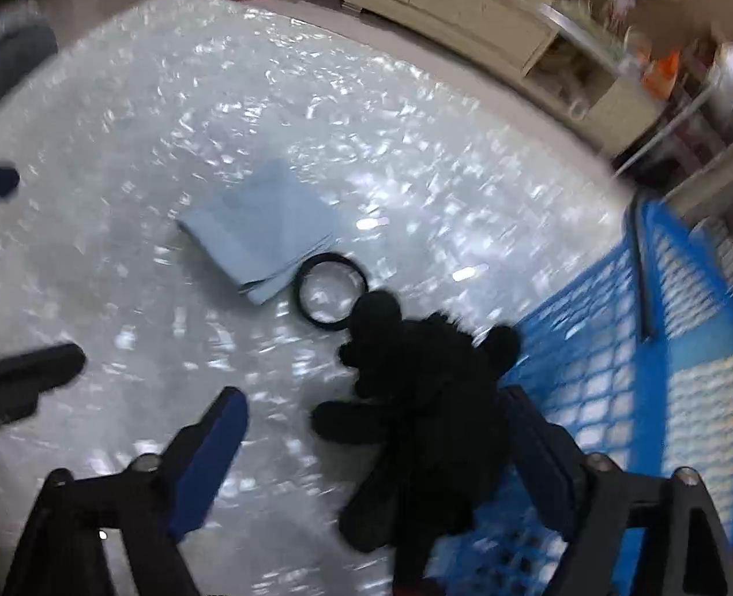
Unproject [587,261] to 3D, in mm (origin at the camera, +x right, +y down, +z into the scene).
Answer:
(208, -34, 285)

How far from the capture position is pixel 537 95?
1204 mm

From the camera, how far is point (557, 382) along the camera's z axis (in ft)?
0.526

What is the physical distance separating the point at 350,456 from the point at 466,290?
0.127 metres

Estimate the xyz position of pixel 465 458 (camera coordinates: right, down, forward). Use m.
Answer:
(0.039, 0.064, 0.126)

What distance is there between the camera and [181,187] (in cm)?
19.4

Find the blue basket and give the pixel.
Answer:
(687, 363)

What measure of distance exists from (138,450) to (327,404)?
0.331 ft

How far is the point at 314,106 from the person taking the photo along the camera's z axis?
25.2 cm

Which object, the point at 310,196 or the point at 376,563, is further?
the point at 310,196

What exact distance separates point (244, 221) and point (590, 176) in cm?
147.4

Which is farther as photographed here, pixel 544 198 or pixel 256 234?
pixel 544 198

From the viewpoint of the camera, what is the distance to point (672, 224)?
0.131 meters

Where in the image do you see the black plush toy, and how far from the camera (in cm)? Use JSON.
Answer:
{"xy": [428, 392], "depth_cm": 13.8}

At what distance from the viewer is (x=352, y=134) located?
0.823 feet

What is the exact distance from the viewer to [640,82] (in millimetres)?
926

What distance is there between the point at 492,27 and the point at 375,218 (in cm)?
136.9

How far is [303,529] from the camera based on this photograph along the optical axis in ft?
0.483

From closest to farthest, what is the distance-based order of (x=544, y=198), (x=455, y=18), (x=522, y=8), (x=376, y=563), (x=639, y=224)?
(x=639, y=224)
(x=376, y=563)
(x=544, y=198)
(x=522, y=8)
(x=455, y=18)
